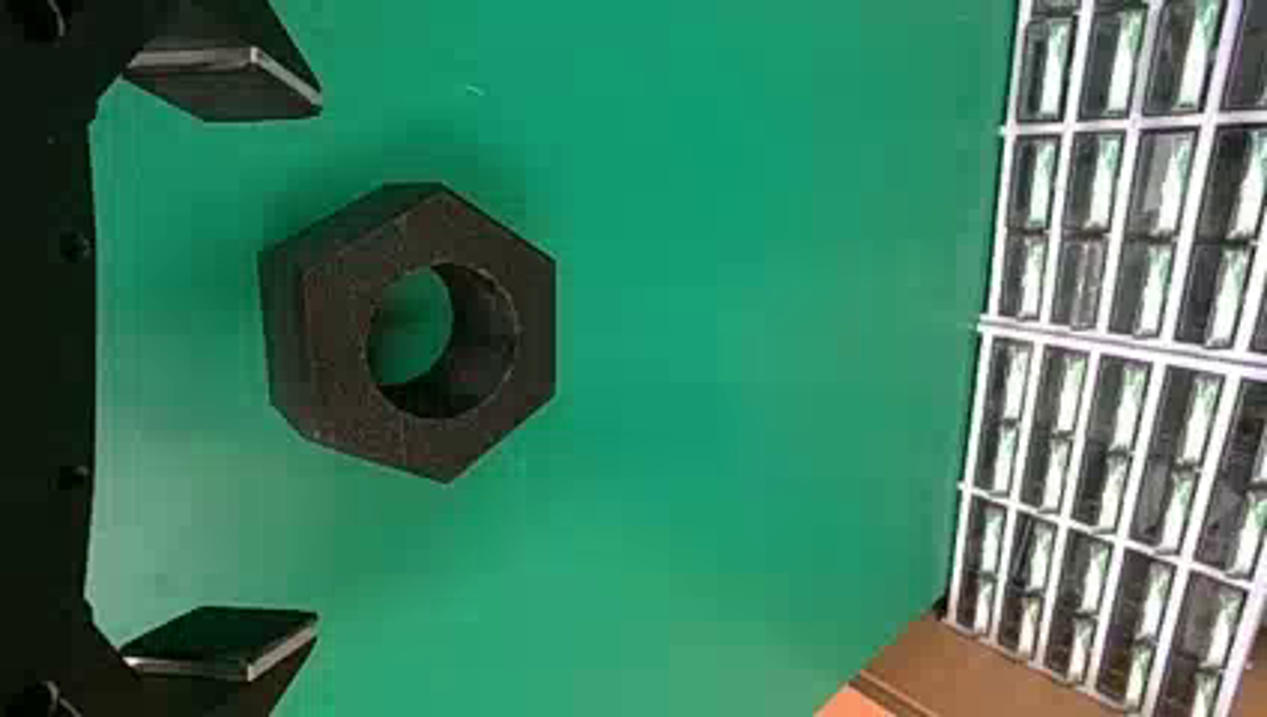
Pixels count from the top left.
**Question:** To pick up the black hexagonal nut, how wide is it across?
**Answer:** About 9.3 cm

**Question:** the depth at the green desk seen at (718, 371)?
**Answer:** About 37.0 cm

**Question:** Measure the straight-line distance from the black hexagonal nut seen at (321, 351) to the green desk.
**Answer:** About 23.2 cm

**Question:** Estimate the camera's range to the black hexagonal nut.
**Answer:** About 18.2 cm

